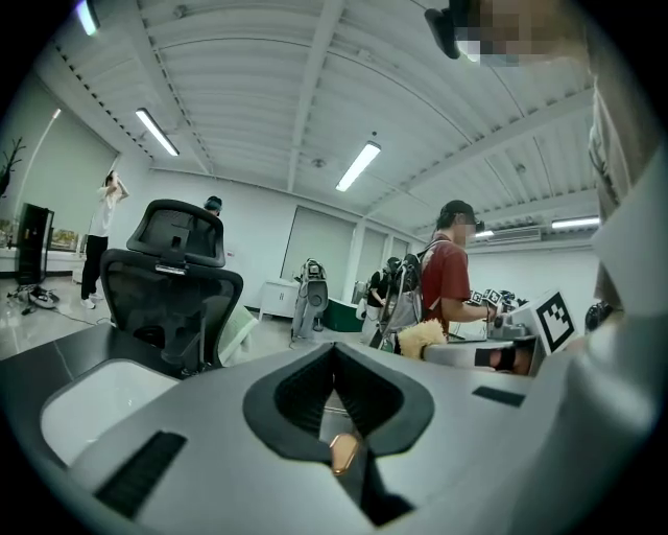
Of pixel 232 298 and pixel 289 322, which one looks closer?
pixel 232 298

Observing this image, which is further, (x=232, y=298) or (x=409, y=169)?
(x=409, y=169)

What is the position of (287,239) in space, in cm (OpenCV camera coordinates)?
(-100.4, -53.8, 334.1)

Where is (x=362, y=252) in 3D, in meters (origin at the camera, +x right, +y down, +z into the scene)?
(0.729, -0.303, 3.888)

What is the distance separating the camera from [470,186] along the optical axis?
74.12 inches

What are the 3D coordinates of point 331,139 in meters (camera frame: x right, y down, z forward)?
(-0.029, -1.717, 1.831)

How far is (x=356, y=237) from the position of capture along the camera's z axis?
3.77 m

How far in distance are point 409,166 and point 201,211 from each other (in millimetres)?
2576

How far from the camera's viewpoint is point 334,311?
289.8cm

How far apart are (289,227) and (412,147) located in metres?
2.73

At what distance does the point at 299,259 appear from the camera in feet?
11.34

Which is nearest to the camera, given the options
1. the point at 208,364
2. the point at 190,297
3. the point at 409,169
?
the point at 208,364

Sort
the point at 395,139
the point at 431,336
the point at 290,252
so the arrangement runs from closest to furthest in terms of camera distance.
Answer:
the point at 431,336 < the point at 395,139 < the point at 290,252

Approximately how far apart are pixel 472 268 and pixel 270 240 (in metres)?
4.96

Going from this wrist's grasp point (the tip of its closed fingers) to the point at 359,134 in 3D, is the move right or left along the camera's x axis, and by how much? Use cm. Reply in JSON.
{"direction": "right", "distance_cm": 32.3}

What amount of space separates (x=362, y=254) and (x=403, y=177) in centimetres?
204.7

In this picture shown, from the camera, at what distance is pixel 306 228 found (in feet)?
11.59

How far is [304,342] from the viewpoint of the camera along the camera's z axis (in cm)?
220.6

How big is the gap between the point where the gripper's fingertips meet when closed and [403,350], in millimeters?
128

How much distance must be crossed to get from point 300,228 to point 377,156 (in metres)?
2.19

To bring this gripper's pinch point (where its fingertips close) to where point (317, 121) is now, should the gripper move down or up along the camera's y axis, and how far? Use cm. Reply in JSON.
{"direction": "up", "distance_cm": 183.8}

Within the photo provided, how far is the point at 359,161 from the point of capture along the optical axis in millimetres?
1743

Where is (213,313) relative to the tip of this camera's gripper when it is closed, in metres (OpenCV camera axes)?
(-0.459, 0.133, 0.385)

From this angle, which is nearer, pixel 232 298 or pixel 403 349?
pixel 403 349

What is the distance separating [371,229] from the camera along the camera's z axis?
156.32 inches

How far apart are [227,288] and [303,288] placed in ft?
5.80

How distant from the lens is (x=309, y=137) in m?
1.85
